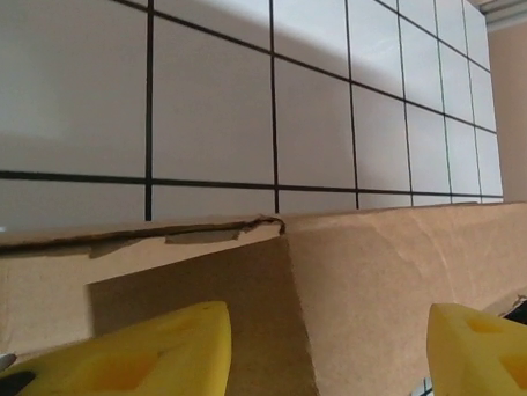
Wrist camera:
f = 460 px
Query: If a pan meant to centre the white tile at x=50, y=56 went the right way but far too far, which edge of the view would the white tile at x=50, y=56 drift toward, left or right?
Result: Right.
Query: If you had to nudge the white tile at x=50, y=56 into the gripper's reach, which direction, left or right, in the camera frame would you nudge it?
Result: Right.
